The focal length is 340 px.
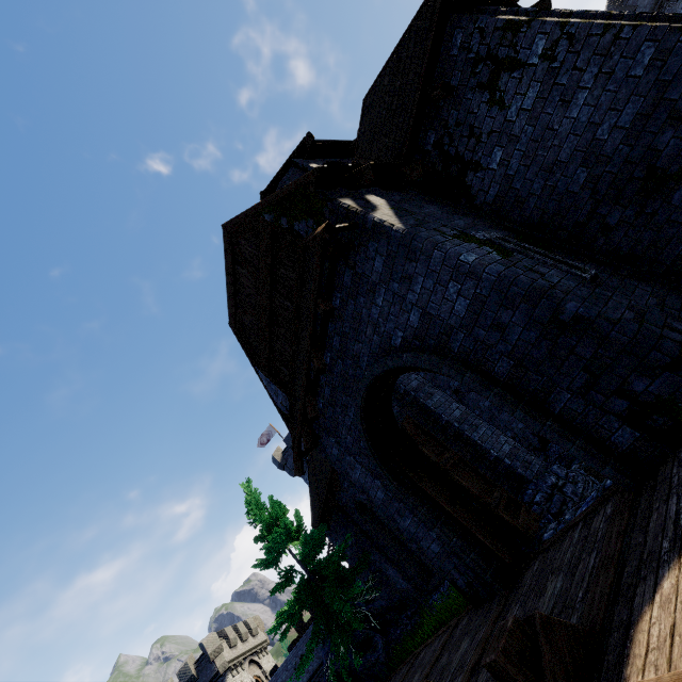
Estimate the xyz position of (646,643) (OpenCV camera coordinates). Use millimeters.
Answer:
(1990, 1969, 2223)

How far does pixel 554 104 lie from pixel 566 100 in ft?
0.54

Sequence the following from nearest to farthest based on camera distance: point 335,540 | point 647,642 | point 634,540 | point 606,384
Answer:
1. point 647,642
2. point 634,540
3. point 606,384
4. point 335,540

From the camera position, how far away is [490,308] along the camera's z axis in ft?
14.5

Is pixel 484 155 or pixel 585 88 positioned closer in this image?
pixel 585 88

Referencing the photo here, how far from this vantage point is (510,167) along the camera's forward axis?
635cm

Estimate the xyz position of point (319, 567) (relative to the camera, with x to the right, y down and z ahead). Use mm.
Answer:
(-917, 9504, 14312)

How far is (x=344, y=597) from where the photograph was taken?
12797mm

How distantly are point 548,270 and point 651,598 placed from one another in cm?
350

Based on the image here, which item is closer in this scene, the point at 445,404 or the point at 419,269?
the point at 419,269

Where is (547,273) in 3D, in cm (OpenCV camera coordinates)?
(266, -87, 441)

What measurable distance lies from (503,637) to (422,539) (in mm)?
5068

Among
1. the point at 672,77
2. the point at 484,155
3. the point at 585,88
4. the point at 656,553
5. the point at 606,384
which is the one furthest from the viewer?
the point at 484,155

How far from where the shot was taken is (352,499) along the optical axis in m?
15.1

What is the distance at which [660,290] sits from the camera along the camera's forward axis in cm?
512

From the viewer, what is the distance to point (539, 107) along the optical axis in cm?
575

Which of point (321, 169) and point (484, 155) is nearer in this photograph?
point (321, 169)

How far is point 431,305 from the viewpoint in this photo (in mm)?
5043

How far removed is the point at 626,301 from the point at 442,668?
7032 mm

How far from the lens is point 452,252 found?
4555 millimetres

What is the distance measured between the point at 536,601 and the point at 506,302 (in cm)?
382

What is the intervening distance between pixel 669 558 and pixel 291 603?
14.2 meters

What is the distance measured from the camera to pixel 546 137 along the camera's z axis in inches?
230
